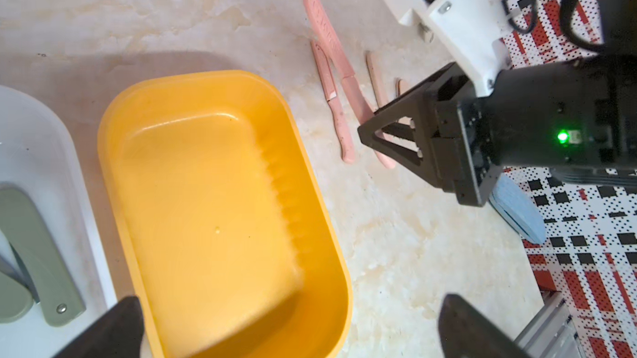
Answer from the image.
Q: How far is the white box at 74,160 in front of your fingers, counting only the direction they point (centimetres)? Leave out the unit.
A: 10.7
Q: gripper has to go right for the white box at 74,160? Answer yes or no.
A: No
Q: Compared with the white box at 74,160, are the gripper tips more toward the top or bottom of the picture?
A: Bottom
